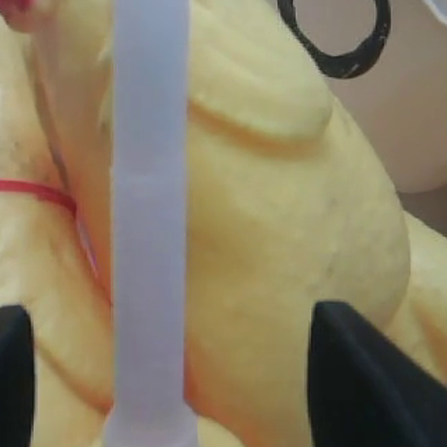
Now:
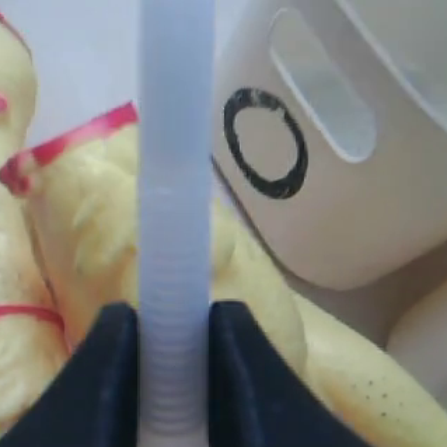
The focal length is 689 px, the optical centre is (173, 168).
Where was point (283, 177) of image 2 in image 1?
[352, 50]
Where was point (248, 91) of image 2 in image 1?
out of view
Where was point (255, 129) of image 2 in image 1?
out of view
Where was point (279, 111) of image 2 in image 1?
out of view
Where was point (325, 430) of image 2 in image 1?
on the gripper
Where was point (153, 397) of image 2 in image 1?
moved
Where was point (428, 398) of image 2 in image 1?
out of view
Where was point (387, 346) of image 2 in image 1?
out of view
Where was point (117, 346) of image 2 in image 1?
on the gripper
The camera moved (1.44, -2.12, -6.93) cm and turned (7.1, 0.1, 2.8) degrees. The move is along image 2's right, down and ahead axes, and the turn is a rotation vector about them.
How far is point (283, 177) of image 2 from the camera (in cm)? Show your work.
In image 1: (352, 50)
Lens distortion: small
With the camera's turn undone = (352, 50) rotated by (-7.1, -0.1, -2.8) degrees = (344, 128)
Disparity in x = 344 − 283 = 61 px
Pixels from centre = 344 − 173 = 171 px
Depth = (focal length × move right − pixels from centre × move ahead) ÷ disparity = (689 × 1.44 − 171 × (-6.93)) ÷ 61 = (992.16 − (-1185.03)) ÷ 61 = 2177.19 ÷ 61 = 35.7 cm
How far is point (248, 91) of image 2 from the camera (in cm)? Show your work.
In image 1: out of view, so can't triangulate
Depth ≈ 36.3 cm
